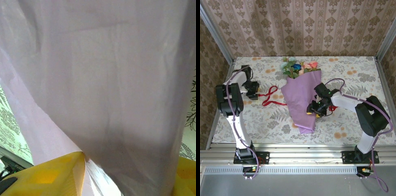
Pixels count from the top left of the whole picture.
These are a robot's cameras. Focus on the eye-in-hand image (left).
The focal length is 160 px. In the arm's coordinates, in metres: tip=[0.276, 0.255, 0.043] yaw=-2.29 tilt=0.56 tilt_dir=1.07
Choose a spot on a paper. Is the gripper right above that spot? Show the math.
Paper: at (114, 89)
Going straight down, the gripper lands at: (119, 154)
Error right in the picture ≈ -0.013 m
Error up in the picture ≈ 0.032 m
Picture right, in the arm's axes = (cos(yaw), sin(yaw)) = (cos(-2.29), sin(-2.29)) = (-0.659, -0.752)
Picture up, in the arm's axes = (-sin(yaw), cos(yaw)) = (0.752, -0.659)
Move = error right * picture right + error up * picture up = -0.013 * (-0.659, -0.752) + 0.032 * (0.752, -0.659) = (0.033, -0.011) m
Goal = tip + move = (0.276, 0.255) + (0.033, -0.011) = (0.309, 0.244) m
Distance to move = sqrt(0.033^2 + (-0.011)^2) = 0.035 m
Lined up (within 0.02 m)? 0.035 >= 0.02, so no
